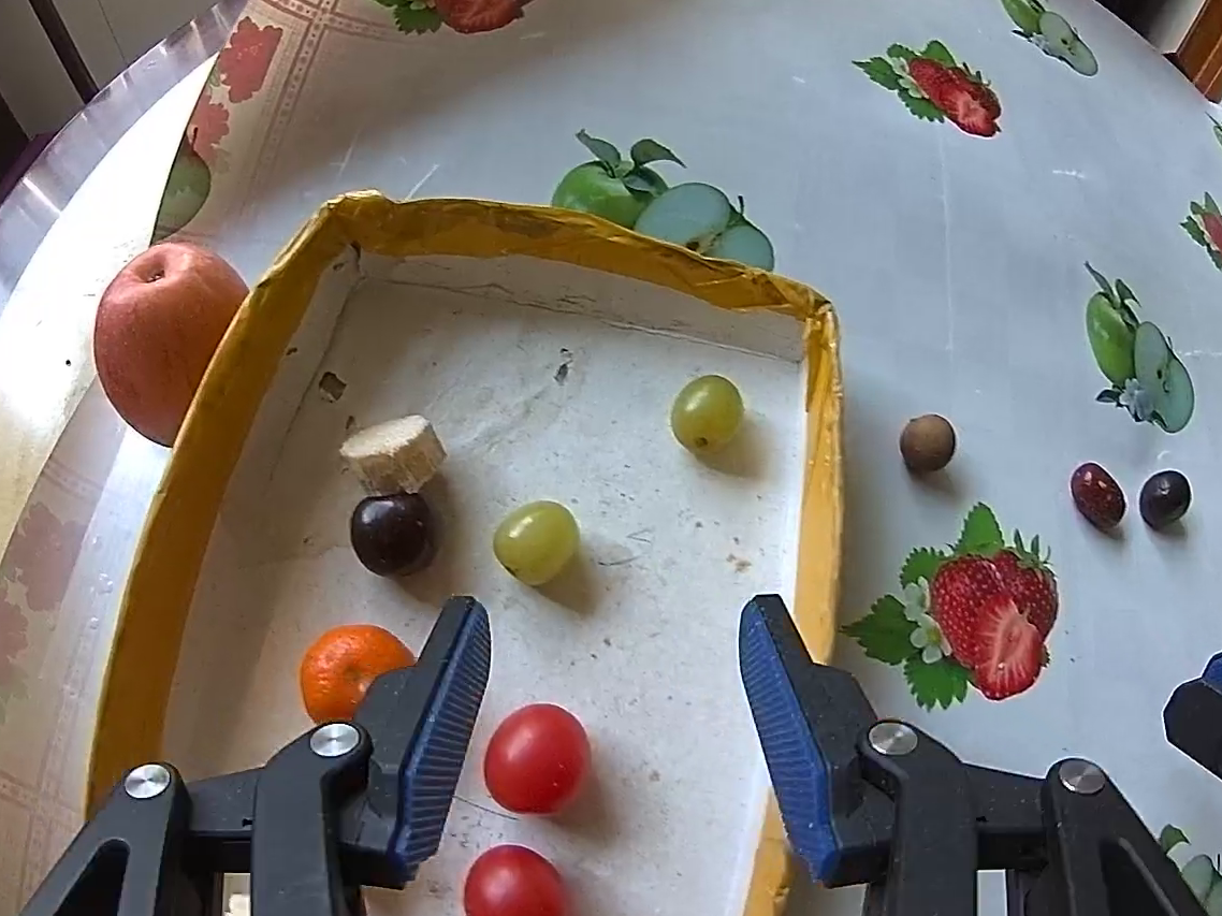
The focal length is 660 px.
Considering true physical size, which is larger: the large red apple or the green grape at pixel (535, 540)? large red apple
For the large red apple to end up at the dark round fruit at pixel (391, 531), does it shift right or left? right
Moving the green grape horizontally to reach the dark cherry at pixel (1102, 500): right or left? right
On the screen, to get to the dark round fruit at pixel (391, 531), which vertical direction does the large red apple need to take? down
